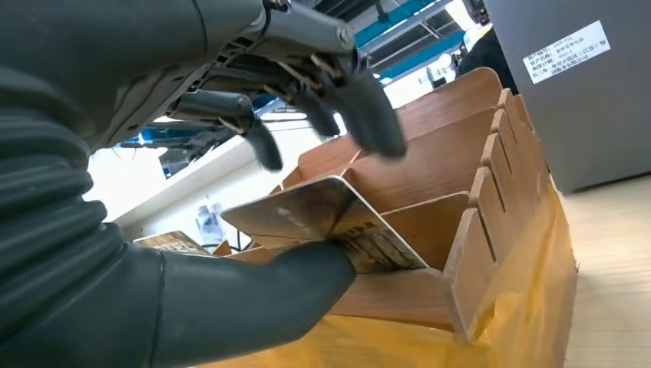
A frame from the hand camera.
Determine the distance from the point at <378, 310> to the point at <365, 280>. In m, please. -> A string stretched from the point at <378, 310> to the point at <365, 280> would measure 0.010m.
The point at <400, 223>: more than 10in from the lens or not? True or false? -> false
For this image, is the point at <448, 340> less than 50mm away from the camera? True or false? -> false
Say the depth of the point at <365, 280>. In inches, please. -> In this image, the depth of the point at <365, 280> is roughly 4.3in.
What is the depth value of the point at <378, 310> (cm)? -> The point at <378, 310> appears at a camera distance of 10.8cm.
